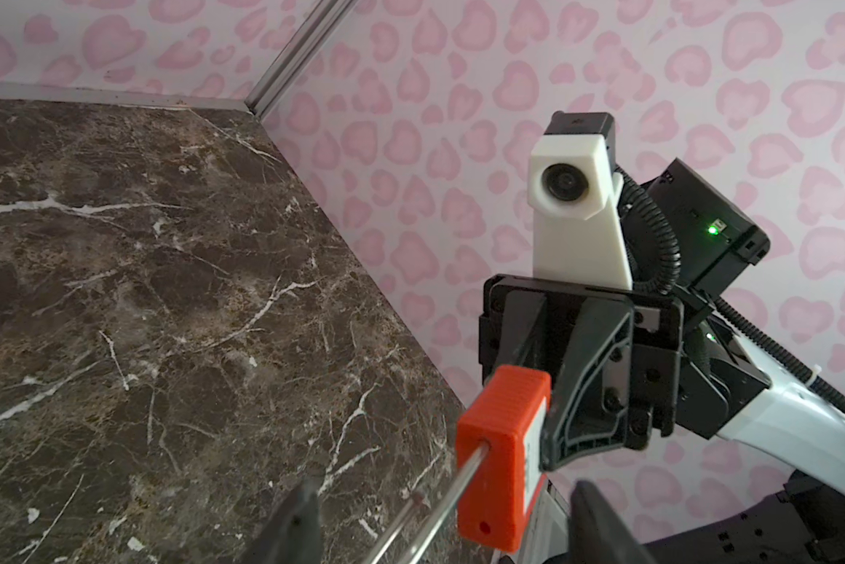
Which way to the padlock at [501, 421] from the tool tip, left or right? Use a full sentence.
The lateral correction needed for the padlock at [501, 421] is to the right.
What depth does the camera see the padlock at [501, 421] at? Use a full sentence.
The distance from the camera to the padlock at [501, 421] is 0.152m.
